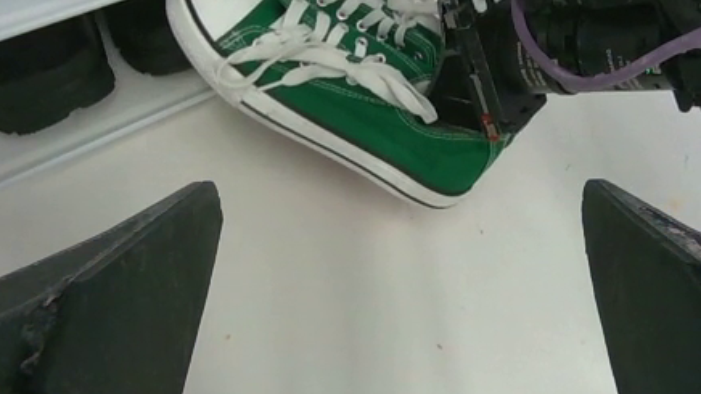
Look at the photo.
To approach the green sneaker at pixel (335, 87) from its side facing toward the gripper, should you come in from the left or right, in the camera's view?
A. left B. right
B
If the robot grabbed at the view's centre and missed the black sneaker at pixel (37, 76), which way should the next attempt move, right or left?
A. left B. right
A
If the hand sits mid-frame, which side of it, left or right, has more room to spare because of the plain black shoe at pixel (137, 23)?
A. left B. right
B
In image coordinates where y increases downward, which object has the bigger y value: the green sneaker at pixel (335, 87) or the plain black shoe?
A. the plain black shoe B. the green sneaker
B
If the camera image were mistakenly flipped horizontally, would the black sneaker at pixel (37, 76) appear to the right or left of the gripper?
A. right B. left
A
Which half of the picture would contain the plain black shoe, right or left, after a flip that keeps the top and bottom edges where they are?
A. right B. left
A
